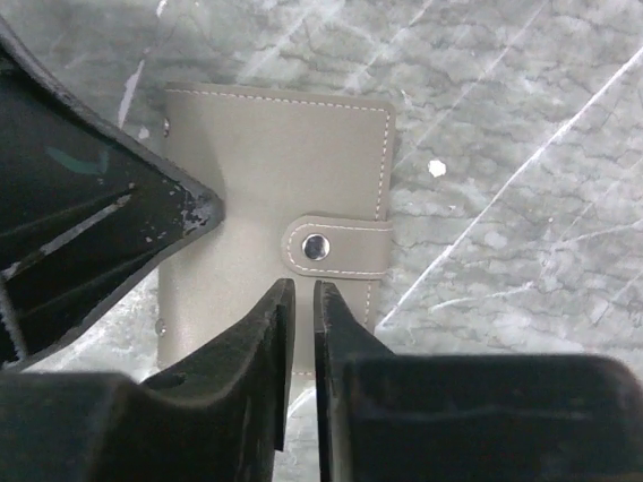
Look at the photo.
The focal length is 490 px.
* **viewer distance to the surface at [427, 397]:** 3.3 centimeters.
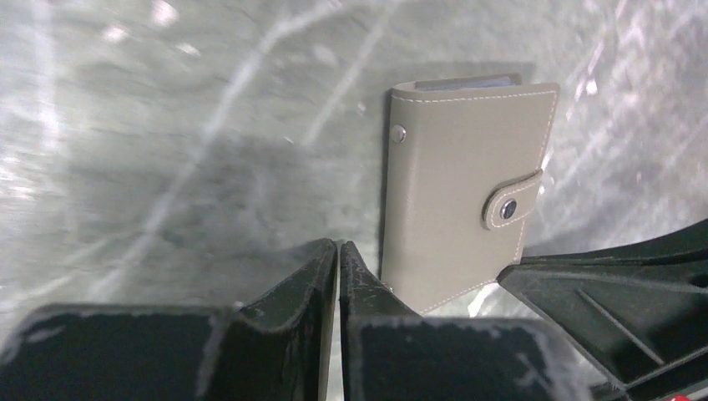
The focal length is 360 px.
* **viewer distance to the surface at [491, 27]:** 14.7 centimeters.
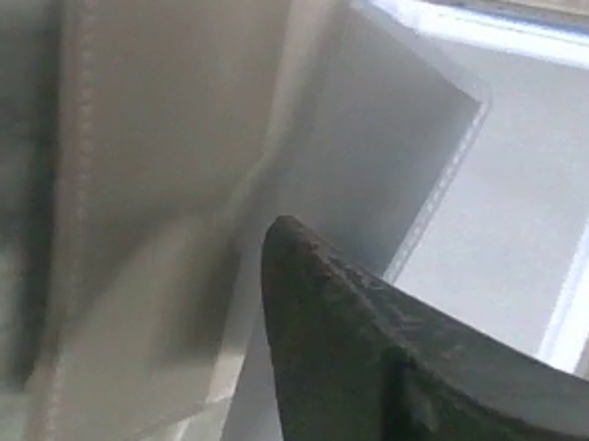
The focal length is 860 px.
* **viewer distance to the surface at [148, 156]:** 17.0 centimeters.
